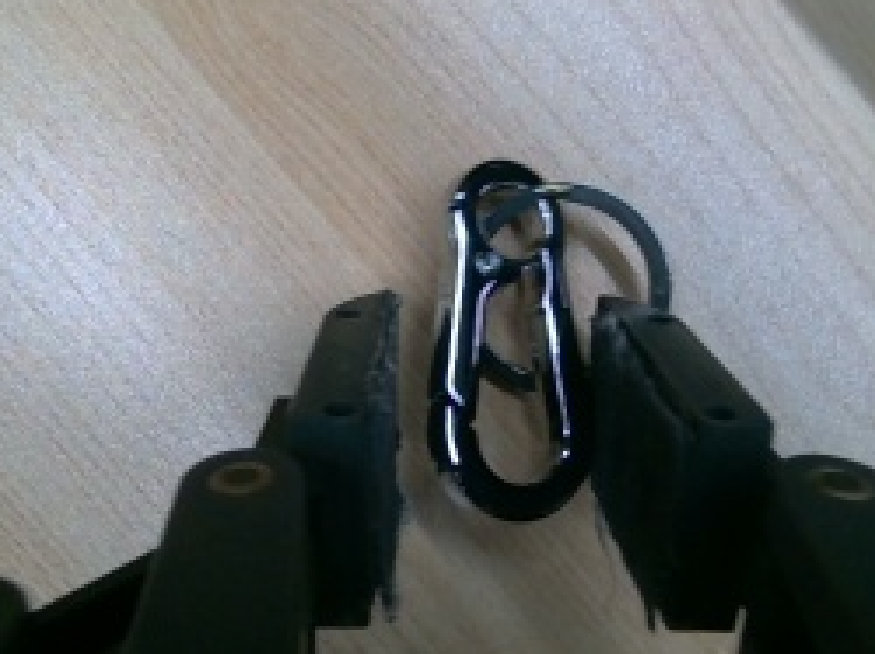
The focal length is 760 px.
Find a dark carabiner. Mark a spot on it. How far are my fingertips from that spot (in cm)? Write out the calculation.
Where the fingertips would meet: pixel (492, 376), depth ≈ 11.2 cm
Dark carabiner: pixel (519, 501), depth ≈ 9.2 cm
Forward = object depth - fingertip depth = 9.2 - 11.2 = -2.0 cm
Right of the fingertips ≈ 0.2 cm
Down from the fingertips ≈ 1.4 cm
Distance = √(forward² + right² + down²) = √((-2.0)² + 0.2² + 1.4²) = 2.4 cm
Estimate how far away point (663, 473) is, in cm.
7.3
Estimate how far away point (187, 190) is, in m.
0.112
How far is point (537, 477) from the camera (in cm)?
10.4
